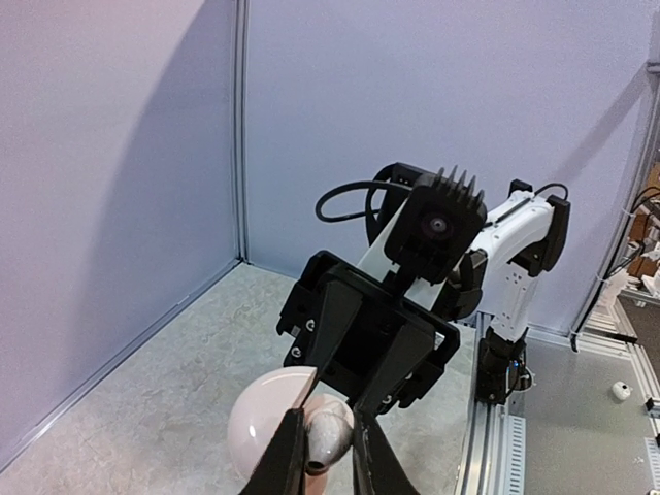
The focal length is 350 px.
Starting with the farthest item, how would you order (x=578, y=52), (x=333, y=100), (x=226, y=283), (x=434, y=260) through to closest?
(x=226, y=283) > (x=333, y=100) > (x=578, y=52) > (x=434, y=260)

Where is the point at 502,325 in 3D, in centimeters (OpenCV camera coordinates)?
(33.0, 15.6, 59.4)

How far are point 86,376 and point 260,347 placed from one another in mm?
403

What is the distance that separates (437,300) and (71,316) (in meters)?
0.653

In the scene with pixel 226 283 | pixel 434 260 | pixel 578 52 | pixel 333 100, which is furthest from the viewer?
pixel 226 283

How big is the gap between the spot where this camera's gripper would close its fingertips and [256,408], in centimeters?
2.3

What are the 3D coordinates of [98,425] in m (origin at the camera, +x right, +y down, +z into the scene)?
(-0.429, 0.342, 0.501)

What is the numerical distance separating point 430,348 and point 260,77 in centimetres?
87.5

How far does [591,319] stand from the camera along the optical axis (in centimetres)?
86.7

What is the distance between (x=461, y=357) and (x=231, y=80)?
2.986ft

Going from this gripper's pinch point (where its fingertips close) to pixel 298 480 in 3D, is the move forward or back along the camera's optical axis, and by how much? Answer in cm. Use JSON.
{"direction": "back", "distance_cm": 2.1}

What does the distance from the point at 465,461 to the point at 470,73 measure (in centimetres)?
77.5

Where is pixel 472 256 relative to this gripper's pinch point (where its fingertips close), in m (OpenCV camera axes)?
(0.139, -0.040, 0.224)

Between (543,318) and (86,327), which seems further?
(543,318)

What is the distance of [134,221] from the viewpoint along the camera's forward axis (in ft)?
2.206

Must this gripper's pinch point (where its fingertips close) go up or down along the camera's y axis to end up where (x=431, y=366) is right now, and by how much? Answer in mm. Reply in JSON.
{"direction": "down", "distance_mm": 21}

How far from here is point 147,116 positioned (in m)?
0.632

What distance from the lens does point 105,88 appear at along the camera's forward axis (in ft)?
1.689

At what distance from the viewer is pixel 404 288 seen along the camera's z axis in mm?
198

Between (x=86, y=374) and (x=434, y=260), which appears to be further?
(x=86, y=374)

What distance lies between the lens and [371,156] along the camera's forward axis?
2.739 ft

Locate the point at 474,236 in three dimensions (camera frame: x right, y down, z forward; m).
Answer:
(0.067, -0.003, 0.150)

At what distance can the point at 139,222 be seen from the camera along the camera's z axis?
0.688 metres

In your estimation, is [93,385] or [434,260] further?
[93,385]

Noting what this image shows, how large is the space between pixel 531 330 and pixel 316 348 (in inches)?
35.47

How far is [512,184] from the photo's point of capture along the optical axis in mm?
452

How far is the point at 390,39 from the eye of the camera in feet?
2.287
